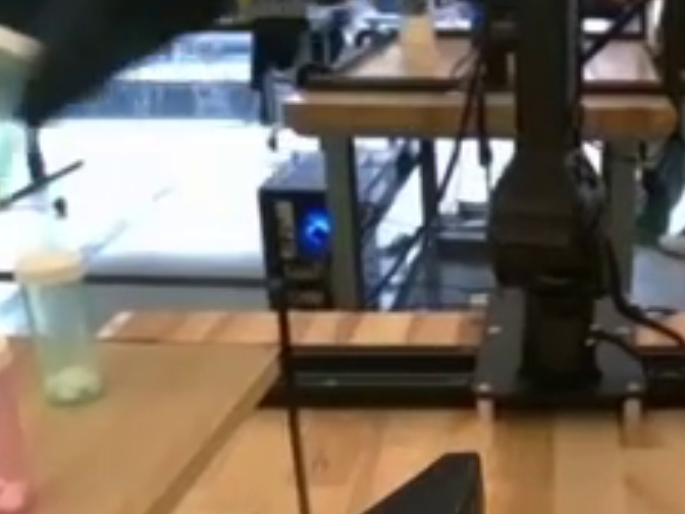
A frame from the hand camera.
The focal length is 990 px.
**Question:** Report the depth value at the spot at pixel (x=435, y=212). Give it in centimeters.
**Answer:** It's roughly 315.0 centimeters from the lens.

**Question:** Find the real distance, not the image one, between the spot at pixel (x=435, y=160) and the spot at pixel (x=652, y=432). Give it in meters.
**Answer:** 2.558 meters

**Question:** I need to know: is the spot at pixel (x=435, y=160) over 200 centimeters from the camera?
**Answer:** Yes.

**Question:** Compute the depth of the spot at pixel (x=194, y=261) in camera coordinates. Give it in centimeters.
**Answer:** Its depth is about 357.0 centimeters.

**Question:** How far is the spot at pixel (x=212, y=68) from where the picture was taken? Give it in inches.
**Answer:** Maybe 173.8 inches.

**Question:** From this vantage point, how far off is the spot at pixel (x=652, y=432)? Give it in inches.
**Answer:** Looks like 26.2 inches.

